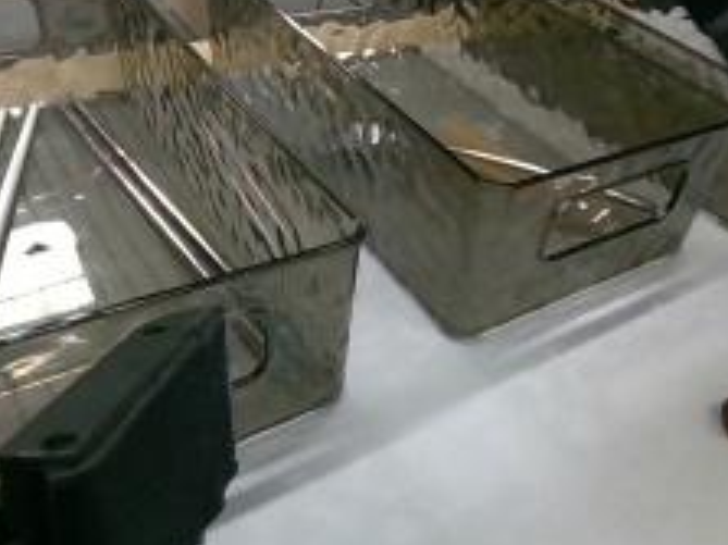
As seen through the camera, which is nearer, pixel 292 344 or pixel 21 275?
pixel 292 344

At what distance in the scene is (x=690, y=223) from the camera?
333 mm

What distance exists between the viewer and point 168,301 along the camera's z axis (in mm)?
187

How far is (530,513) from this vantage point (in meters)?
0.23

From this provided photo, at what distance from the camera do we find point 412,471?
239 mm

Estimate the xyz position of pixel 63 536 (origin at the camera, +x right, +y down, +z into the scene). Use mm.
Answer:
(-26, 23, 64)

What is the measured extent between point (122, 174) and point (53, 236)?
0.05m

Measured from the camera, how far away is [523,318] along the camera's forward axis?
302 millimetres

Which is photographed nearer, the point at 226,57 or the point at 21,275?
the point at 21,275

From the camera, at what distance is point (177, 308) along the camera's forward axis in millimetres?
190

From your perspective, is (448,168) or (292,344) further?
(448,168)

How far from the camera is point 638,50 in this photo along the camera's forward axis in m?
0.34

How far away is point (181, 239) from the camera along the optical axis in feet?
1.06

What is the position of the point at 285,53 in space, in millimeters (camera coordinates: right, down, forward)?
(-36, -103, 344)

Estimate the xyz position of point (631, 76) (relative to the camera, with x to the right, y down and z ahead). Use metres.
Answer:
(0.136, -0.100, 0.350)

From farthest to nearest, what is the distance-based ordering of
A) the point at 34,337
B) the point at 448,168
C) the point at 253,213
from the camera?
the point at 253,213, the point at 448,168, the point at 34,337

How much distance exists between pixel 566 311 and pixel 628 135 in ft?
0.38

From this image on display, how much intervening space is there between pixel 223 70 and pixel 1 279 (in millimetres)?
183

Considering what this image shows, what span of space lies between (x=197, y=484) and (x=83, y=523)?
2.3cm

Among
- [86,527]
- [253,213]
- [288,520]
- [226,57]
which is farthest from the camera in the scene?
[226,57]

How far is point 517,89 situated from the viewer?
0.43 meters

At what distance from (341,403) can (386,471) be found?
1.32 inches

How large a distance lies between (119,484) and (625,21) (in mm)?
392
